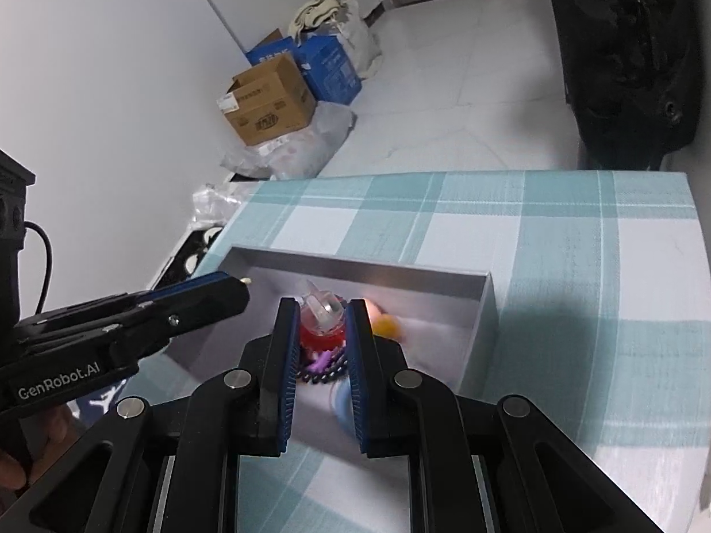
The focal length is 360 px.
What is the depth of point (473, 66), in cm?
120.3
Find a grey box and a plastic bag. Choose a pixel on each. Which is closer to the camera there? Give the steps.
Grey box: at (447, 312), depth ≈ 18.5 cm
Plastic bag: at (300, 154), depth ≈ 110.2 cm
Depths: 18.5 < 110.2
Answer: grey box
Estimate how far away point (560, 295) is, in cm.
17.3
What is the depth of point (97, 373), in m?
0.092
